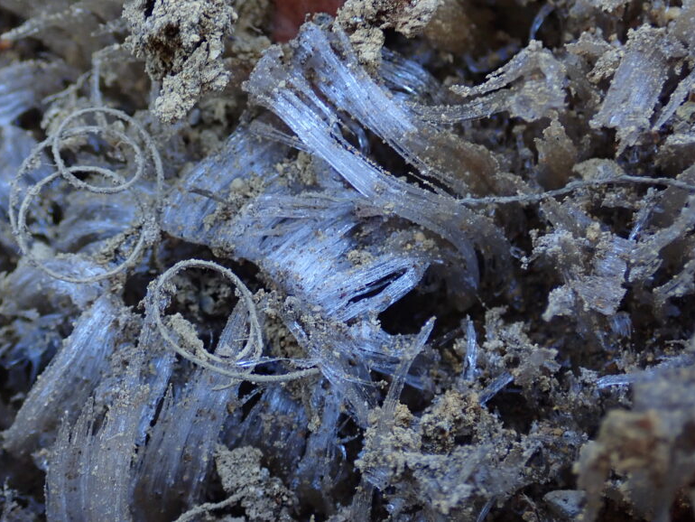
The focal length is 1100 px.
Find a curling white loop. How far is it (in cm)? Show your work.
Location: (73, 179)
Edge pixels: (29, 260), (136, 121)
Size in pixels = sqrt((136 - 29)^2 + (260 - 121)^2) = 175 px
Physical size ≈ 2.7 cm
Depth = focal length * physical size / size in pixels = 1100 * 2.7 / 175 = 17.0 cm
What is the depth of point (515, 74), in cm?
15.9
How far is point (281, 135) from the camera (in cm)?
16.6
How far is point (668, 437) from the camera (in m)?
0.123
